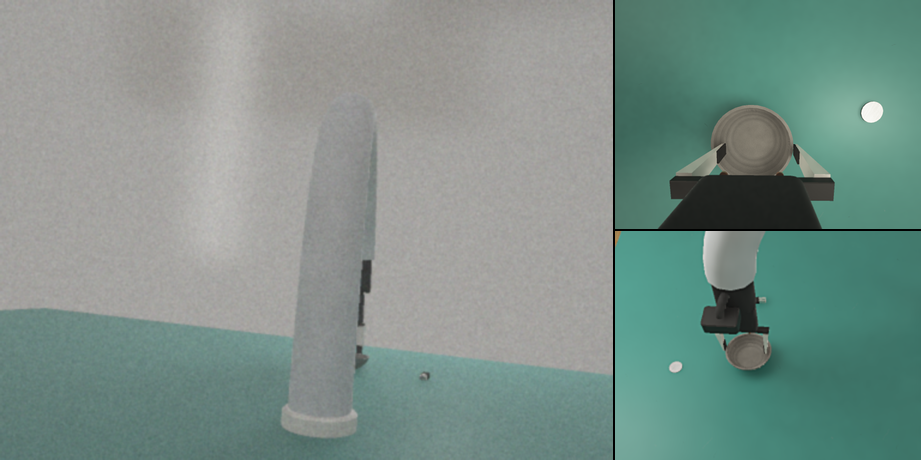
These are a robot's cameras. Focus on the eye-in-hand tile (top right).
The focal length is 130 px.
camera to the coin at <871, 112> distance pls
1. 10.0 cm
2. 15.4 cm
2. 15.4 cm
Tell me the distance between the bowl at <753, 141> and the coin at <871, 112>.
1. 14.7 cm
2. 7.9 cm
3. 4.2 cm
1. 14.7 cm
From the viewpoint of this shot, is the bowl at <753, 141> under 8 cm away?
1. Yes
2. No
2. No
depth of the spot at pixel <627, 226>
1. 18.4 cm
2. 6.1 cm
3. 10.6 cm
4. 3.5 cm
1. 18.4 cm
